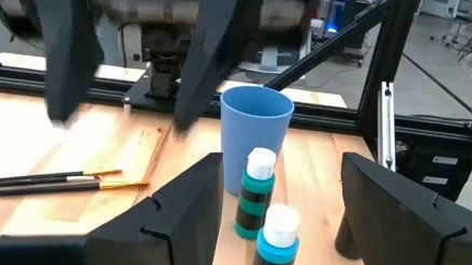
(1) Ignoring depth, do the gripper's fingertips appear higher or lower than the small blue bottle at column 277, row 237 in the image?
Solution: higher
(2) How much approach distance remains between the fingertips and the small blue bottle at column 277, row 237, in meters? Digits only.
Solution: 0.120
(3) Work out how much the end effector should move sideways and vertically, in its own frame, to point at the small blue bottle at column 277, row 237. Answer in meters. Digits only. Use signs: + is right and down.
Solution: [0.008, 0.127]
